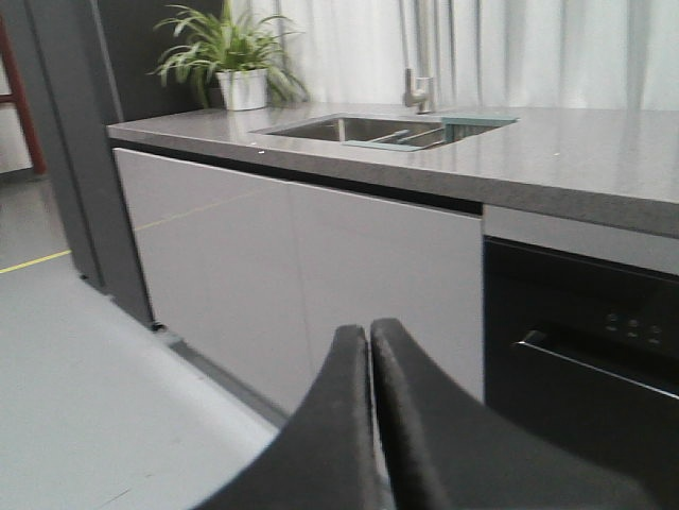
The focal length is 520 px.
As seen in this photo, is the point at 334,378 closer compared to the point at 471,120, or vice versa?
the point at 334,378

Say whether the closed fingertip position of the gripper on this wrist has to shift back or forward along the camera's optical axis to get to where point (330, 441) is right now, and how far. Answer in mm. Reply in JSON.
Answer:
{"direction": "back", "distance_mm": 54}

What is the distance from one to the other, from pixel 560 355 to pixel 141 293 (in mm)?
1670

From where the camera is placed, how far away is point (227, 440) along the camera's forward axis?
4.794 feet

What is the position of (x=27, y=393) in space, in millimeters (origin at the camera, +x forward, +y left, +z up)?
(1751, 1009, -533)

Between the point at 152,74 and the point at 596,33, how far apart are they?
1417 millimetres

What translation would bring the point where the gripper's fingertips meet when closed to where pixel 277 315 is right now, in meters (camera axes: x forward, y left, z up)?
(1.171, 0.131, -0.172)

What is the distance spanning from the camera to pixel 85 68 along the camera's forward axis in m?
1.756

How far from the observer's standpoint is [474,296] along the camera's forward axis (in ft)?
2.704

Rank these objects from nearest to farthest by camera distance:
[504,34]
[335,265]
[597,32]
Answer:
[335,265] < [597,32] < [504,34]

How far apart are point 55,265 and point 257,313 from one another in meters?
1.996

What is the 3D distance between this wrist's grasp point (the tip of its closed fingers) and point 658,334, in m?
0.655

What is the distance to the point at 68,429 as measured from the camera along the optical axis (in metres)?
1.565

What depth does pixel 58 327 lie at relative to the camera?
85.85 inches

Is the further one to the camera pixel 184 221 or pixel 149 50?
pixel 149 50

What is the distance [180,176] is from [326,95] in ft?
2.163

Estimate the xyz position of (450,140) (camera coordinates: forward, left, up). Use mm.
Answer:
(1307, -299, 230)

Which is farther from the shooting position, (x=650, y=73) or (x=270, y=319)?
(x=270, y=319)

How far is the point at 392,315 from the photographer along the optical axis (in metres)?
0.977

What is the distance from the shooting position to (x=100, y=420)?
5.216 feet

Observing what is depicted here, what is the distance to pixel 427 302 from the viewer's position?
2.960 feet

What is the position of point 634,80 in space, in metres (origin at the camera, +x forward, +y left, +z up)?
(1.152, -0.663, 0.334)

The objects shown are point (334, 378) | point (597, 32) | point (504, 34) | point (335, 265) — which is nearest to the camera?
point (334, 378)

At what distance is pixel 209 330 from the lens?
5.362 ft

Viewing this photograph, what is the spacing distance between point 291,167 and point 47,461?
43.14 inches

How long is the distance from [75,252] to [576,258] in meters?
2.420

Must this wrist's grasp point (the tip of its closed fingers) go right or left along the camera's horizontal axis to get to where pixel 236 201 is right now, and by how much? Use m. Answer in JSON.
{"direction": "left", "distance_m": 0.229}
